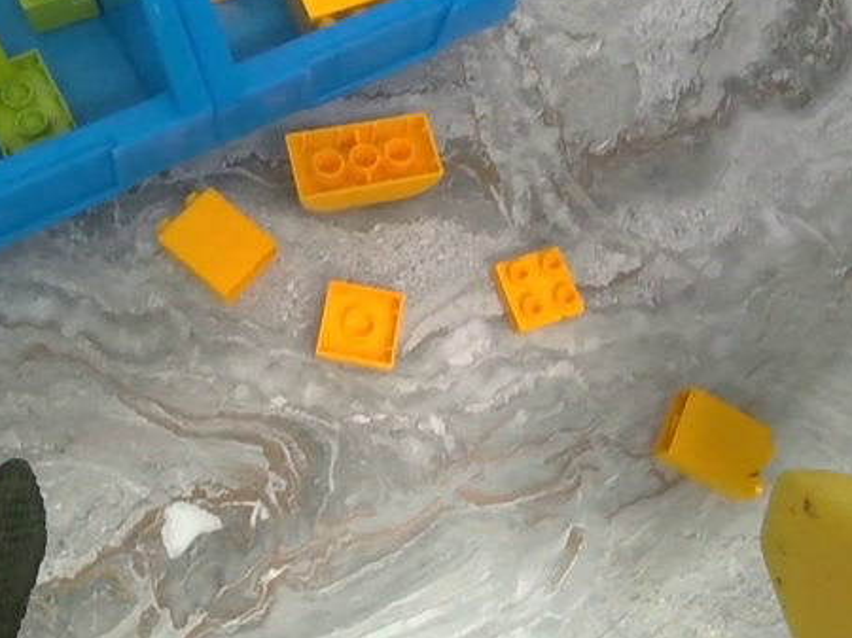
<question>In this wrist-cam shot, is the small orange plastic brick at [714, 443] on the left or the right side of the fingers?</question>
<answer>right</answer>
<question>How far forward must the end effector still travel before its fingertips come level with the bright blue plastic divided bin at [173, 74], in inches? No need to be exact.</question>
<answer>8 in</answer>
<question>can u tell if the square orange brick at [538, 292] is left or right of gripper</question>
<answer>right</answer>
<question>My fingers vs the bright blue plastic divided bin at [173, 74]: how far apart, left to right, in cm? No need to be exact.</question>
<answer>left by 8 cm</answer>
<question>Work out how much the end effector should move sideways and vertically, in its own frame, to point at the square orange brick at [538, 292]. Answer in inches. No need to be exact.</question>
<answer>right by 2 in and down by 4 in</answer>
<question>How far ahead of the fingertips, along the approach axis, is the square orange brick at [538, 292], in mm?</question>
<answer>213 mm</answer>
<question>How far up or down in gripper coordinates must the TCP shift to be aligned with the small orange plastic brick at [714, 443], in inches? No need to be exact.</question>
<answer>down by 5 in</answer>
